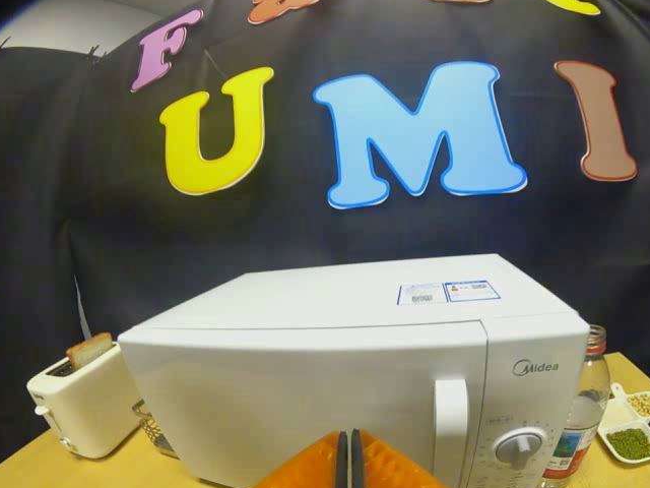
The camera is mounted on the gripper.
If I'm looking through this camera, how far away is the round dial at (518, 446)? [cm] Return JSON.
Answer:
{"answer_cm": 16.6}
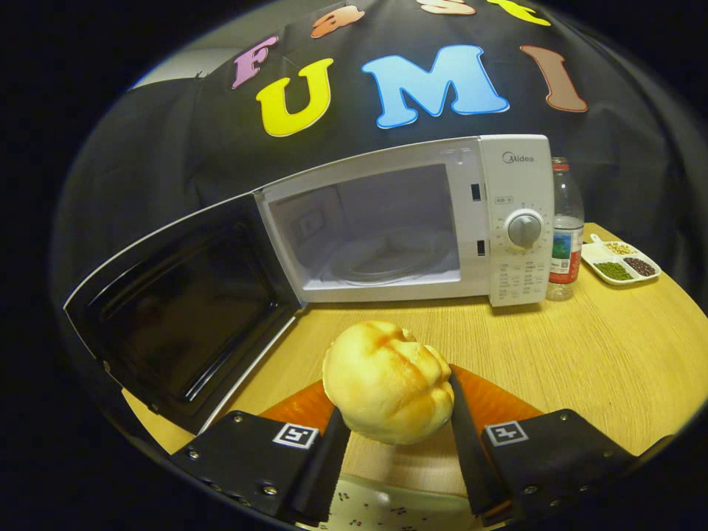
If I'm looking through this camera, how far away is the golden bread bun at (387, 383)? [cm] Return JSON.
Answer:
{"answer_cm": 8.4}
